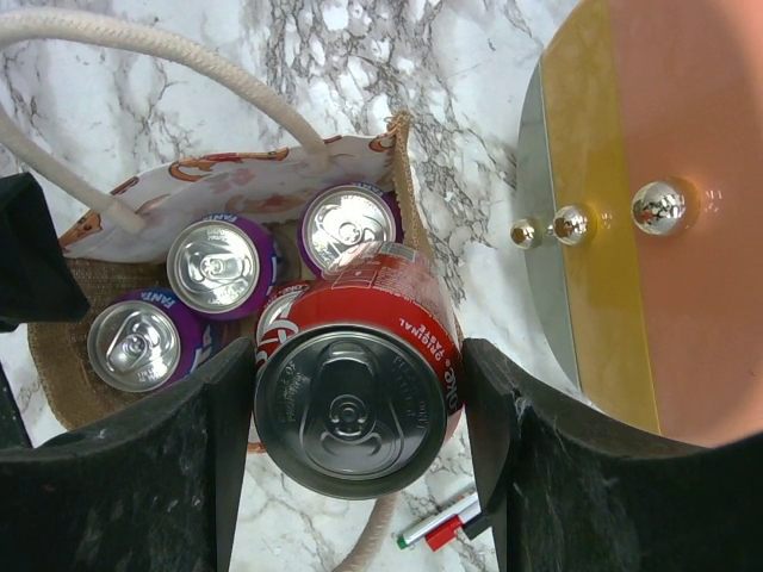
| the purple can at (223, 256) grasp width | 0.062 m |
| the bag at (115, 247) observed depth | 0.277 m |
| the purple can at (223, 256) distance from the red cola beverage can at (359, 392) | 0.176 m |
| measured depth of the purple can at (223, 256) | 0.270 m |
